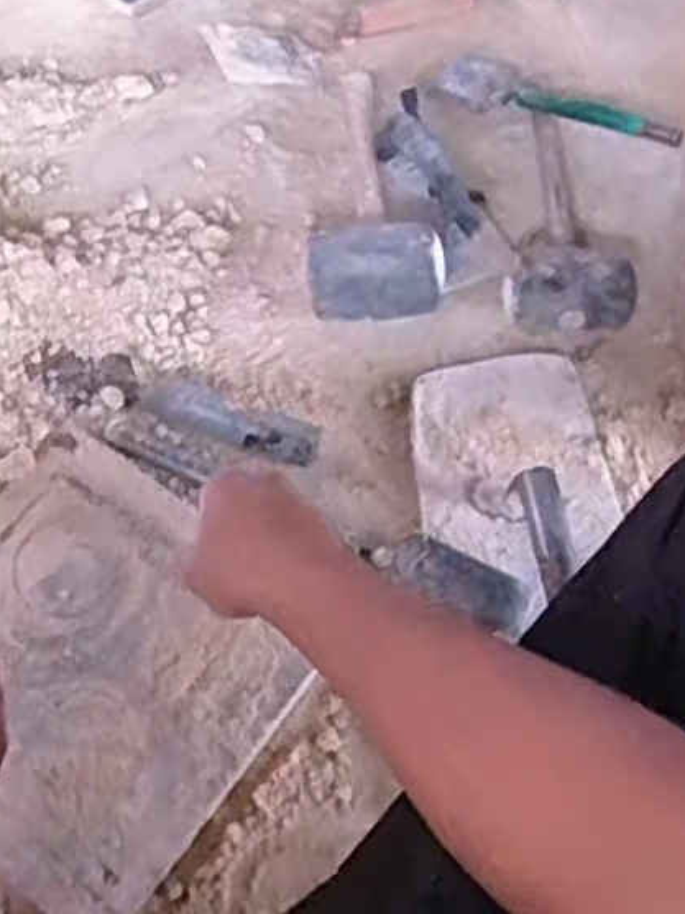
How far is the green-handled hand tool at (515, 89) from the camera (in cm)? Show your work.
Edges: (433, 82), (683, 132)
Actual size parallel to the image plane: about 21.3 cm
Size in the image = sqrt((683 - 433)^2 + (132 - 82)^2) = 255 px
Focal length: about 1040 px
Depth = focal length * actual size / size in the image = 1040 * 21.3 / 255 = 86.9 cm
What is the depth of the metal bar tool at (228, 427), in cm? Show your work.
Edges: (139, 390), (317, 449)
Actual size parallel to the image plane: about 13.3 cm
Size in the image = sqrt((317 - 139)^2 + (449 - 390)^2) = 188 px
Depth = focal length * actual size / size in the image = 1040 * 13.3 / 188 = 73.6 cm
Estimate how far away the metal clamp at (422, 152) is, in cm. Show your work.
Edges: (394, 113), (471, 237)
Actual size parallel to the image plane: about 11.7 cm
Size in the image = sqrt((471 - 394)^2 + (237 - 113)^2) = 146 px
Depth = focal length * actual size / size in the image = 1040 * 11.7 / 146 = 83.3 cm
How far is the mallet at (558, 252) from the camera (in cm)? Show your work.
Edges: (557, 120), (519, 329)
Actual size parallel to the image plane: about 16.8 cm
Size in the image = sqrt((557 - 519)^2 + (329 - 120)^2) = 212 px
Depth = focal length * actual size / size in the image = 1040 * 16.8 / 212 = 82.4 cm
